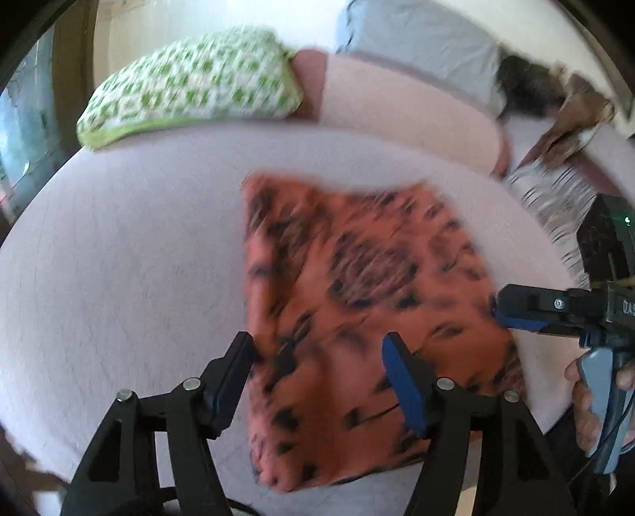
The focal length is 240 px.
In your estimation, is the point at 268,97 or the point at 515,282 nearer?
the point at 515,282

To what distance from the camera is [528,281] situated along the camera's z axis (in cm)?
23.9

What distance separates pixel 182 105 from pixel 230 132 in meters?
0.133

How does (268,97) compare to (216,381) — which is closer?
(216,381)

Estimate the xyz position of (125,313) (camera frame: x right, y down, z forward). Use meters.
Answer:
(-0.152, 0.032, 0.149)

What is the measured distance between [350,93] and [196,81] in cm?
30.7

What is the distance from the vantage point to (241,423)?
0.123 metres

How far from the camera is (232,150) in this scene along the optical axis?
30.2cm

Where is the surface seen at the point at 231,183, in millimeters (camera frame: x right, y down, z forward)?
(-97, -101, 253)

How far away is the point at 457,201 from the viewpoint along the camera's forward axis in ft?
1.026

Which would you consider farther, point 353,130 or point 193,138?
point 353,130

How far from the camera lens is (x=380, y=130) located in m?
0.452

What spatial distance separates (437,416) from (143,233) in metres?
0.258

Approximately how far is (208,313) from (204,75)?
0.431 m

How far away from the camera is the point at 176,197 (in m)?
0.228

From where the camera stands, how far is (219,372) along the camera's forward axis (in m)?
0.080

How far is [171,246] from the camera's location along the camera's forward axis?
0.192 meters
